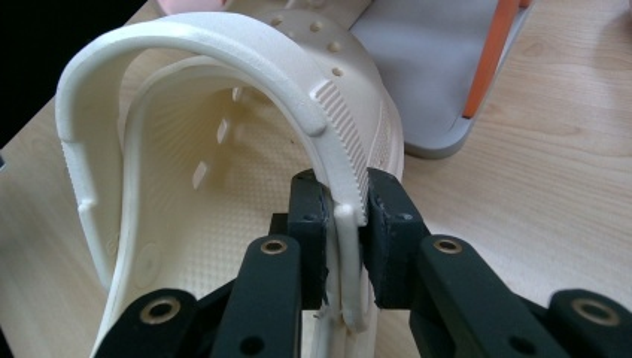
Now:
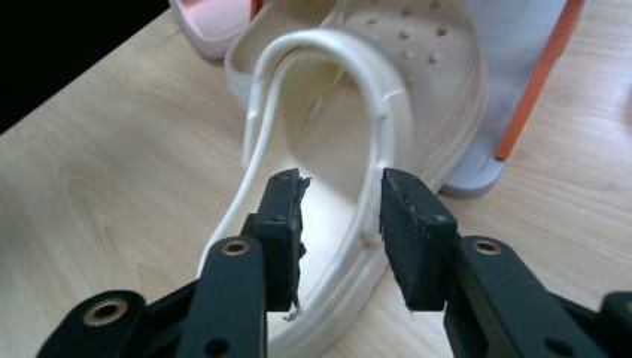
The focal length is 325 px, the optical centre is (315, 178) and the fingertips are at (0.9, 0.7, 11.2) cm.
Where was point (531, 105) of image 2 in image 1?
[496, 58]
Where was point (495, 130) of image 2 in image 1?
[464, 89]
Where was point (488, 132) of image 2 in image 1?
[456, 92]
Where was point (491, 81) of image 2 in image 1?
[457, 43]
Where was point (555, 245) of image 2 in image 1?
[522, 192]
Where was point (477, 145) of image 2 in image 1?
[447, 105]
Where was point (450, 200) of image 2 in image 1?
[424, 161]
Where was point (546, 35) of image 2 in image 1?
out of view
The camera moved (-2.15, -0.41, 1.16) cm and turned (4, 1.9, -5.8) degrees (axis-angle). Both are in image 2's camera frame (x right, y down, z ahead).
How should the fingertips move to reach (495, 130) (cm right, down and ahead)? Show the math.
In image 1: (464, 89)
Lens distortion: small
With the camera's turn undone = (464, 89) rotated by (-4, -1.9, 5.8) degrees = (456, 128)
Disparity in x = 456 - 495 = -39 px
Pixels from centre = 456 - 315 = 141 px
Depth = (focal length * move right - pixels from centre * move ahead) / disparity = (325 * (-2.15) - 141 * 1.16) / (-39) = (-698.75 - 163.56) / (-39) = -862.31 / (-39) = 22.1 cm
Right of the camera ~ 12.4 cm
Down from the camera ~ -3.3 cm
From the fingertips = (right, down, depth) - fingertips = (12.4, -3.3, 22.1) - (0.9, 0.7, 11.2) = (11.5, -4.0, 10.9) cm
Between the fingers? no
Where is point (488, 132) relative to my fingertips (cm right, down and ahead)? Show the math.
In image 1: (456, 92)
Lens distortion: small
With the camera's turn undone = (456, 92) rotated by (-4, -1.9, 5.8) degrees = (448, 130)
Disparity in x = 448 - 488 = -40 px
Pixels from centre = 448 - 315 = 133 px
Depth = (focal length * move right - pixels from centre * move ahead) / disparity = (325 * (-2.15) - 133 * 1.16) / (-40) = (-698.75 - 154.28) / (-40) = -853.03 / (-40) = 21.3 cm
Right of the camera = (x - centre x) * depth / focal length = (488 - 315) * 21.3 / 325 = 11.3 cm
Down from the camera = (y - centre y) * depth / focal length = (132 - 178) * 21.3 / 325 = -3.0 cm
From the fingertips = (right, down, depth) - fingertips = (11.3, -3.0, 21.3) - (0.9, 0.7, 11.2) = (10.4, -3.7, 10.1) cm
Between the fingers? no
